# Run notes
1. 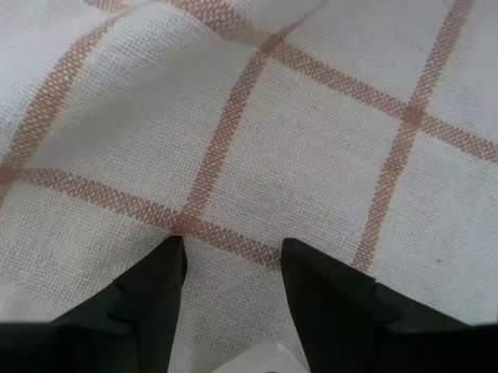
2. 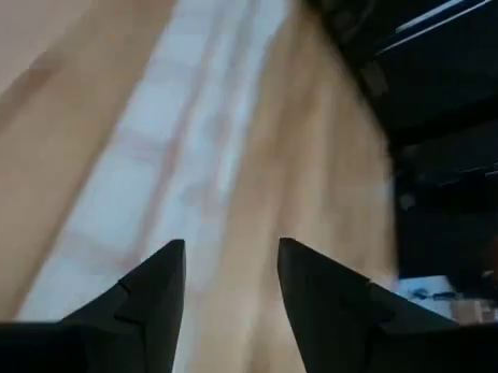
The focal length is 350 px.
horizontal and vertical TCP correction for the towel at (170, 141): 35 millimeters left and 7 millimeters up
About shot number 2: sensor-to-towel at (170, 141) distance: 255 millimeters
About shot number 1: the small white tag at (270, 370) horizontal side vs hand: right
